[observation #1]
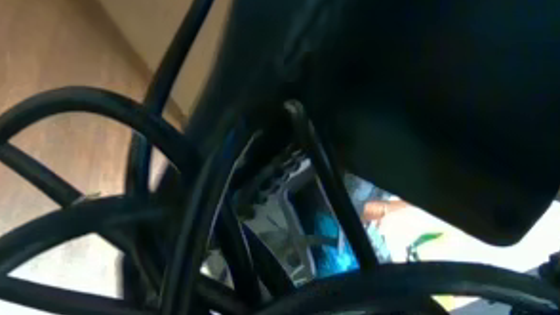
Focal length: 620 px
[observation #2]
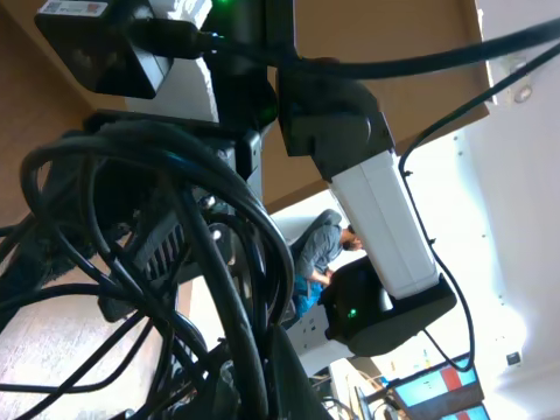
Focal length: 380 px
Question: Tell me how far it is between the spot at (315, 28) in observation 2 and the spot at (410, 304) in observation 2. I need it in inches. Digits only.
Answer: 23.6

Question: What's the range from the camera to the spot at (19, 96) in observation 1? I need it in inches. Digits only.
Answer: 22.3

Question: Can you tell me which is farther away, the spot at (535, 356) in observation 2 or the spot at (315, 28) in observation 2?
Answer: spot at (535, 356) in observation 2

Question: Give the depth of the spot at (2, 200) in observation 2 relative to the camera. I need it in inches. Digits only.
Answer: 19.8

